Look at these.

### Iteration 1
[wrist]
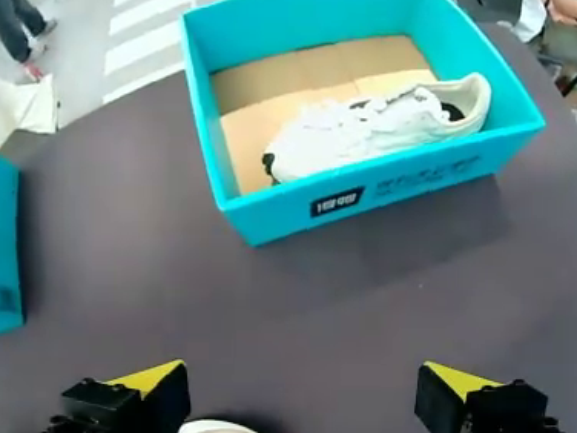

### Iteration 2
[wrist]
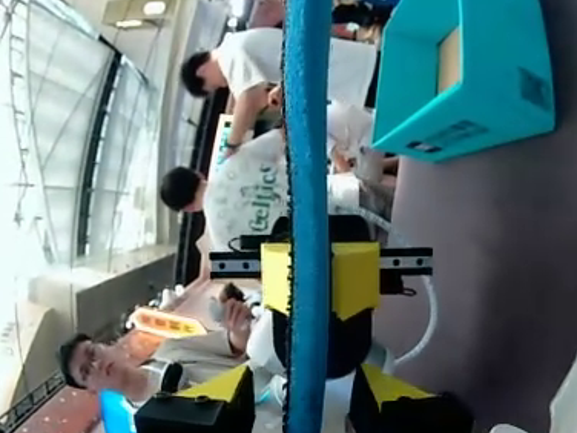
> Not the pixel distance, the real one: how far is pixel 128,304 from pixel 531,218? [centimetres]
I get 674.0 centimeters.
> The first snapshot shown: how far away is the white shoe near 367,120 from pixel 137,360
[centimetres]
Somewhere around 40.6 centimeters.
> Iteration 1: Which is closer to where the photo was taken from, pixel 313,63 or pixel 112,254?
Pixel 112,254 is closer to the camera.
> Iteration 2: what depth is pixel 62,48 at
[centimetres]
Close to 415.0 centimeters.
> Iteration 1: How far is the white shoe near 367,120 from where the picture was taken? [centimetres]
Depth: 34.2 centimeters.
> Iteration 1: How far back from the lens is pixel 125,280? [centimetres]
Roughly 39.0 centimeters from the viewpoint.
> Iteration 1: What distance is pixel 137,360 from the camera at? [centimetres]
The camera is 35.6 centimeters from pixel 137,360.
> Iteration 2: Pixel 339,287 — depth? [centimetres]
10.1 centimeters or so.
